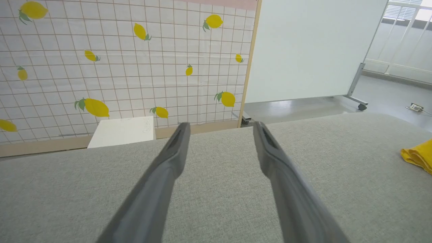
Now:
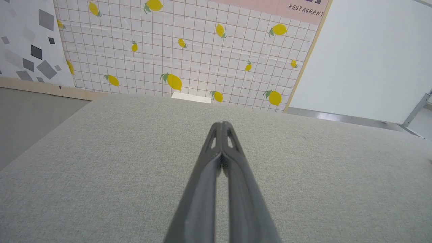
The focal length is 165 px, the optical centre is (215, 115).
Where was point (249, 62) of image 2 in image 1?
[189, 65]
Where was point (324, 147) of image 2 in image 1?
[312, 183]
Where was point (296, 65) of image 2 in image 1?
[242, 59]
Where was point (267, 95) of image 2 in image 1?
[219, 98]
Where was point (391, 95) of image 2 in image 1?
[332, 70]
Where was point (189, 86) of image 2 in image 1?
[119, 108]
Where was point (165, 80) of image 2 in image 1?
[83, 108]
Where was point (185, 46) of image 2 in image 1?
[98, 58]
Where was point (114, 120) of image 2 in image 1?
out of view
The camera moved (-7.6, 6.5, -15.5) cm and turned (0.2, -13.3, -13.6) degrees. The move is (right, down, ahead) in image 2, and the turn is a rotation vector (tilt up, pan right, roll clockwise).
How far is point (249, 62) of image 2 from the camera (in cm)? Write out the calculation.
Same point in image 1: (189, 65)
Lens distortion: small
With the camera's turn undone = (189, 65) rotated by (-0.2, 13.3, 13.6) degrees = (240, 66)
Disparity in x = 240 − 249 = -9 px, too small to triangulate
Depth by eye ≈ 88.4 cm
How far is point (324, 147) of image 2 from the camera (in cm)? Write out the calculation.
Same point in image 1: (312, 183)
Lens distortion: small
With the camera's turn undone = (312, 183) rotated by (-0.2, 13.3, 13.6) degrees = (349, 225)
Disparity in y = 225 − 147 = 78 px
Pixels from centre = 225 − 115 = 110 px
Depth = (focal length × move down − pixels from centre × move ahead) ÷ disparity = (165 × 6.5 − 110 × (-15.5)) ÷ 78 = (1072.5 − (-1705)) ÷ 78 = 2777.5 ÷ 78 = 35.6 cm
